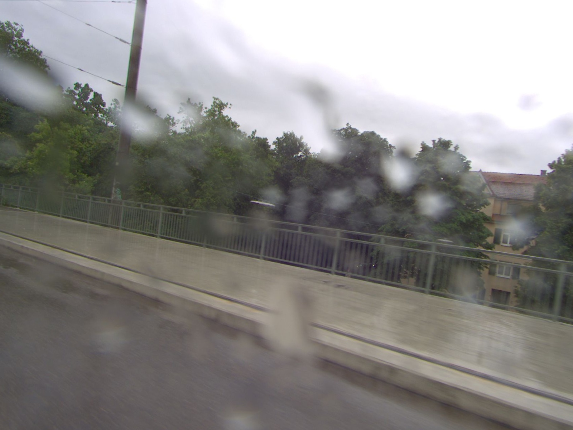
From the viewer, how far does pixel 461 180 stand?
2684 centimetres

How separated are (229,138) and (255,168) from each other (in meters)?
4.37

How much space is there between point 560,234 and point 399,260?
1187 centimetres

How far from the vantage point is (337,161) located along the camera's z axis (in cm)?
3985

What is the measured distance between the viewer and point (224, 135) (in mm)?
38060

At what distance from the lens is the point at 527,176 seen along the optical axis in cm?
3992

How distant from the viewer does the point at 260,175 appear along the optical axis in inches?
1268

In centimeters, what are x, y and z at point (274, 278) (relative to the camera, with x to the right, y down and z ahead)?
(-26, 134, 778)

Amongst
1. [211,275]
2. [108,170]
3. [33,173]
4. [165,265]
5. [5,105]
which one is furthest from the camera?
[5,105]

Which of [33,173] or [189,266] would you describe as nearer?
[189,266]

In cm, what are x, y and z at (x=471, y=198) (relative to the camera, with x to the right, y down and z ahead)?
(1451, -126, 2682)

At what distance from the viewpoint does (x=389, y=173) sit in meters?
42.2

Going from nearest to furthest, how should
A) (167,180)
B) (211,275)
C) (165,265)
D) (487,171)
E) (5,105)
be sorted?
(211,275)
(165,265)
(167,180)
(5,105)
(487,171)

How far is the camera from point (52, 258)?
7.83 meters

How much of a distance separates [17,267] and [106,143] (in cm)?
2081

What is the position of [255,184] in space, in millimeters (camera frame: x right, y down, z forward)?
(-2700, -2648, 31700)

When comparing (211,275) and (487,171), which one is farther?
(487,171)

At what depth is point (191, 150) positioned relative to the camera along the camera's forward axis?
27.4 m

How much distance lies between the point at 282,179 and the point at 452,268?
25.2 metres

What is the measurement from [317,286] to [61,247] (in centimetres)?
633

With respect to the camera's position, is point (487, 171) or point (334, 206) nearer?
point (334, 206)

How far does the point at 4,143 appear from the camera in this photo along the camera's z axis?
2760cm

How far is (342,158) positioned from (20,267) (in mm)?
35084
